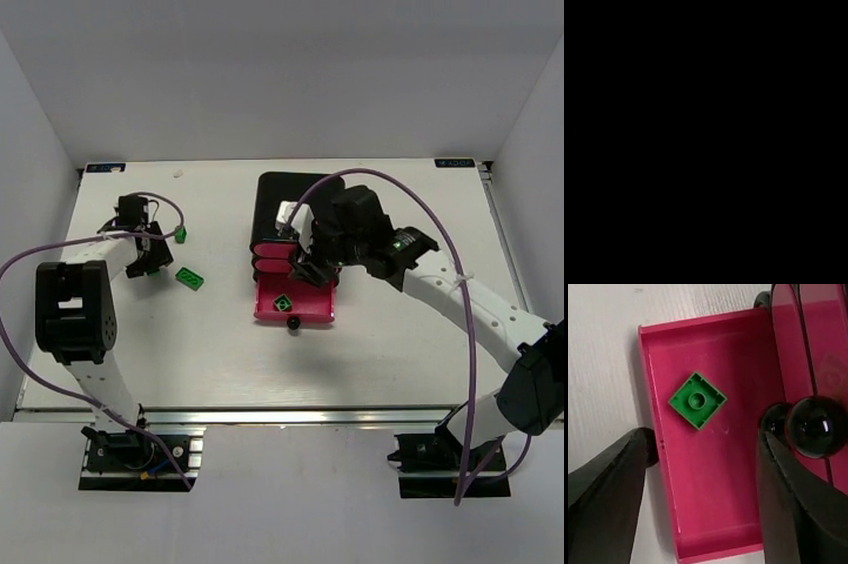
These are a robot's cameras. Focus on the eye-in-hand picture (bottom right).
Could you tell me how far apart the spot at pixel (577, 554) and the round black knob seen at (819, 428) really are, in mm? About 145mm, straight-line.
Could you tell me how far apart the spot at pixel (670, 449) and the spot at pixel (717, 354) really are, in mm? About 83mm, straight-line.
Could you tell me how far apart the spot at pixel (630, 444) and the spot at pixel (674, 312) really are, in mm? About 243mm, straight-line.
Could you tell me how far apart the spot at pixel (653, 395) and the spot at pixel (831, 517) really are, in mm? About 269mm, straight-line.
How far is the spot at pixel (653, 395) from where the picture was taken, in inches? The camera is 13.3in from the spot at pixel (653, 395).
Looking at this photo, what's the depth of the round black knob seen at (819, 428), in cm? Around 20.3cm.
